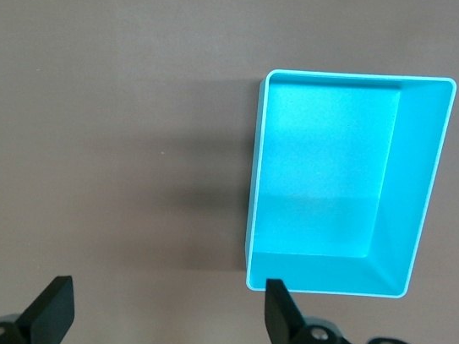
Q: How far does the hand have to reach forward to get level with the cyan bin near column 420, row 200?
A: 28.6 cm from the fingertips.
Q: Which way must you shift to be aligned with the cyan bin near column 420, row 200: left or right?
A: Right, judging by the image.
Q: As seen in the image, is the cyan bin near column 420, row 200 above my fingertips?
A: Yes.
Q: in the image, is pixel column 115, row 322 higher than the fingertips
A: No.
